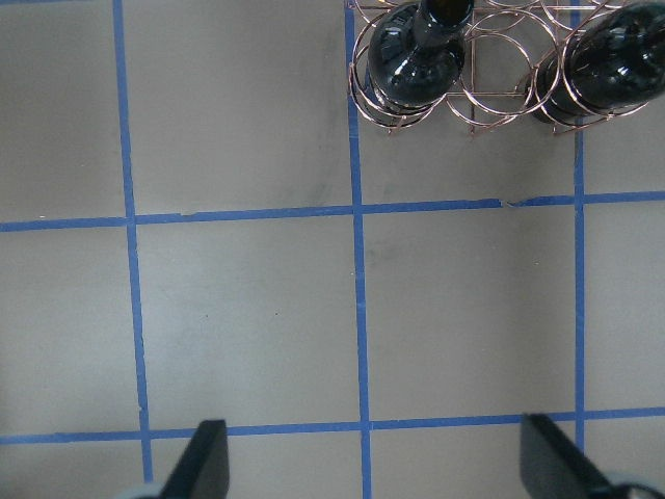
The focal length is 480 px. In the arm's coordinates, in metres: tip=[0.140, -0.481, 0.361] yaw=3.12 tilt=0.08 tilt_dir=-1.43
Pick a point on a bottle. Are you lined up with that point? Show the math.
Bottle: pixel (417, 44)
Where the gripper would land: (351, 297)
Error right in the image: about 0.042 m
Error up in the image: about 0.189 m
Image right, in the arm's axes = (cos(yaw), sin(yaw)) = (cos(3.12), sin(3.12)) = (-1.000, 0.022)
Image up, in the arm's axes = (-sin(yaw), cos(yaw)) = (-0.022, -1.000)
Move = error right * image right + error up * image up = 0.042 * (-1.000, 0.022) + 0.189 * (-0.022, -1.000) = (-0.046, -0.188) m
Goal = tip + move = (0.140, -0.481) + (-0.046, -0.188) = (0.094, -0.669) m
Length of the move = sqrt((-0.046)^2 + (-0.188)^2) = 0.194 m
Lined up (within 0.02 m)? 0.194 >= 0.02, so no
